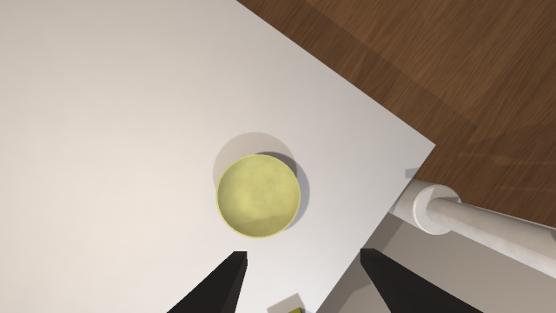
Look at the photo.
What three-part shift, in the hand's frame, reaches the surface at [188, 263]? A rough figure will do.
left: 7 inches / down: 6 inches / forward: 10 inches
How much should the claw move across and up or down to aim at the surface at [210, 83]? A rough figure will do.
left: 6 inches / up: 7 inches
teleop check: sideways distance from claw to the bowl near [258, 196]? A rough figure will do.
left: 2 inches
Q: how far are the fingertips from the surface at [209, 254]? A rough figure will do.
roughly 13 inches
